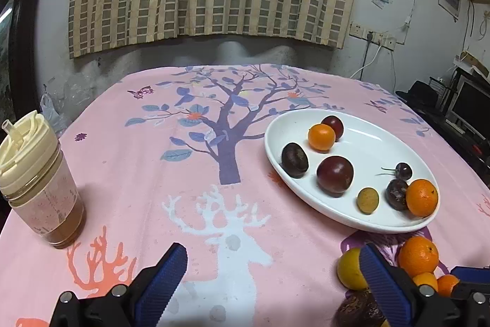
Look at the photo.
Prompt: Looking at a transparency of this image from the side where it reads correctly, is the yellow fruit near x=348, y=271 to the left or right?
(1) left
(2) right
Response: 2

Prompt: Mirror this picture across its vertical midline: is the yellow fruit near x=348, y=271 now left or right of centre?
(1) left
(2) right
Response: 1

Prompt: Turn the image a quarter turn counterclockwise. Which of the yellow fruit near x=348, y=271 or the dark brown round fruit near x=335, y=172 would then be further right?
(1) the dark brown round fruit
(2) the yellow fruit
Response: 2

Prompt: In top-left-origin pixel coordinates, would checking whether the y of the dark brown round fruit near x=335, y=172 exceeds the y of the yellow fruit near x=348, y=271 return true?
(1) yes
(2) no
Response: 2

Prompt: Is the white oval plate near x=366, y=145 less or more of a hazard to an arm working on the left side of the view than to one on the right?
(1) less
(2) more
Response: 1

